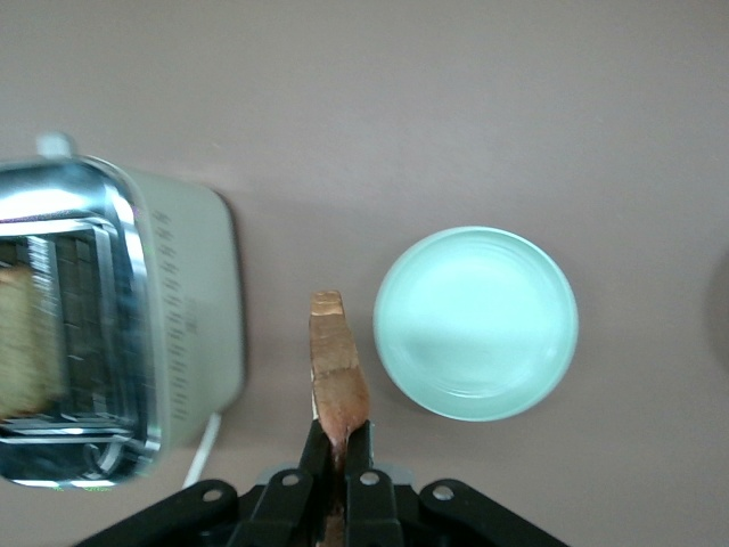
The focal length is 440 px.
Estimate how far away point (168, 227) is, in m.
0.35
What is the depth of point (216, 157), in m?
0.48
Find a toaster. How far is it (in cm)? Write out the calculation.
Location: (128, 250)
Edges: (121, 168), (121, 481)
Apparent size = 481 - 168 = 313 px
Actual size ≈ 23.3 cm
Distance from the camera = focal length · actual size / apparent size = 440 · 23.3 / 313 = 32.8 cm
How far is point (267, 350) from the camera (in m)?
0.50
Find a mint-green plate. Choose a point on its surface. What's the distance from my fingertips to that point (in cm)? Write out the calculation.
Where the fingertips would meet: at (340, 445), depth ≈ 16.4 cm
Mint-green plate: at (476, 308), depth ≈ 46.2 cm
Forward = object depth - fingertip depth = 46.2 - 16.4 = 29.8 cm
Right of the fingertips ≈ 12.4 cm
Down from the fingertips ≈ -3.1 cm
Straight-line distance = √(forward² + right² + down²) = √(29.8² + 12.4² + (-3.1)²) = 32.4 cm
